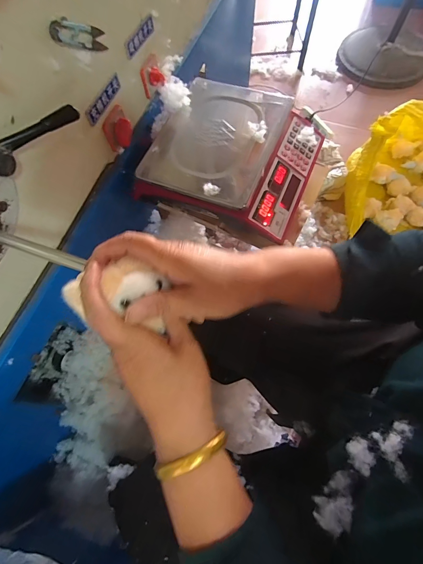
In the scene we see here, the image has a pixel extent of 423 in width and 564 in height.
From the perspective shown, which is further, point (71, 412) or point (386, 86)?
point (386, 86)

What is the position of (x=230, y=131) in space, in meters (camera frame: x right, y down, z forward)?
(0.037, -0.300, 0.621)

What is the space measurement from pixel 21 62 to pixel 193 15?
0.502 meters

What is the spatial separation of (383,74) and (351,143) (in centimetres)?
43.1

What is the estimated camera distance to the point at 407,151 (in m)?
1.261

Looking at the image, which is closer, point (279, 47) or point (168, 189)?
point (168, 189)

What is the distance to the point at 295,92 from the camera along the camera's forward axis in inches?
56.57

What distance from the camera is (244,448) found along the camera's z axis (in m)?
0.799

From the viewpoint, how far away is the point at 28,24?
0.358 m

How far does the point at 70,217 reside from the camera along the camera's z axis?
52.1cm

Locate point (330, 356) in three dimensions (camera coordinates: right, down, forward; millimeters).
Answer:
(161, 100, 421)

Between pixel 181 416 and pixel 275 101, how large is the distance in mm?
642

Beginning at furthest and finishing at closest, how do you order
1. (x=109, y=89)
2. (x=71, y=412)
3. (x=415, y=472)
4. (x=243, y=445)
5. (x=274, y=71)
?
(x=274, y=71) > (x=243, y=445) > (x=71, y=412) > (x=109, y=89) > (x=415, y=472)

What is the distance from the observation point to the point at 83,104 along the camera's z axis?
484 mm

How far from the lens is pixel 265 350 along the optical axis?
0.431m

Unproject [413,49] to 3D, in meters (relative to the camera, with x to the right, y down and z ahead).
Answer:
(0.941, -1.086, 1.455)

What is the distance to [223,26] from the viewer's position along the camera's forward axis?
4.347 ft

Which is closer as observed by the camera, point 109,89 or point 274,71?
point 109,89

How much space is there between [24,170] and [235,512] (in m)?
0.457

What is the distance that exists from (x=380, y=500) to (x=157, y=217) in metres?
0.700

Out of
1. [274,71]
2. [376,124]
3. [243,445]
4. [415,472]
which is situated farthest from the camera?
[274,71]

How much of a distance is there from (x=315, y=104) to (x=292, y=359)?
4.583 feet

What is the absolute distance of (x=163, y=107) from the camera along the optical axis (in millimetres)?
654
